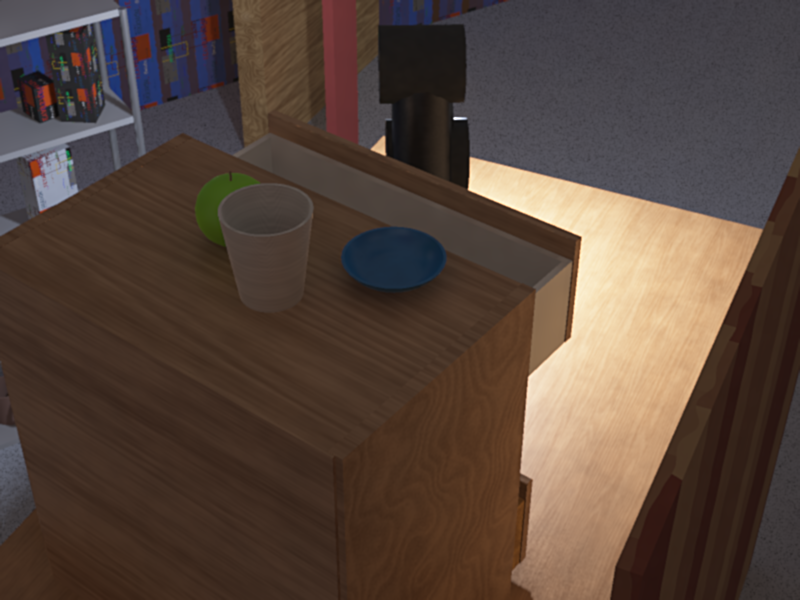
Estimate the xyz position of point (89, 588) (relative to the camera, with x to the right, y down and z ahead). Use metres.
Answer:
(-0.368, 0.342, 1.550)

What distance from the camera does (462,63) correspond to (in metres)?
1.685

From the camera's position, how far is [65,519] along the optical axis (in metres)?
1.493

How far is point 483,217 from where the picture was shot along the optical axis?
1427 millimetres

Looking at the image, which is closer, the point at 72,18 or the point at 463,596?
the point at 463,596

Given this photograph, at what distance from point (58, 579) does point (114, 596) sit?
0.393ft

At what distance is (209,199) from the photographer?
1.278 meters

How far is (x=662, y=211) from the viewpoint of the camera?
224.4cm

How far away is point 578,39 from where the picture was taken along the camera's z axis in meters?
4.510

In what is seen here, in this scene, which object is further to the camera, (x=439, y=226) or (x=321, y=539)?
(x=439, y=226)

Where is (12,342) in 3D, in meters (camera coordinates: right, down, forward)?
(-0.401, 0.044, 1.351)

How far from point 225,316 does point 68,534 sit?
0.437 meters

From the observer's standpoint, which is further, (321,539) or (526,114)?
(526,114)

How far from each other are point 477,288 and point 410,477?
0.197 m

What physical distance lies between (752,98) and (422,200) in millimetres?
2984

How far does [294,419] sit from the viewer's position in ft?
3.672

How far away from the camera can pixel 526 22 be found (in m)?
4.612
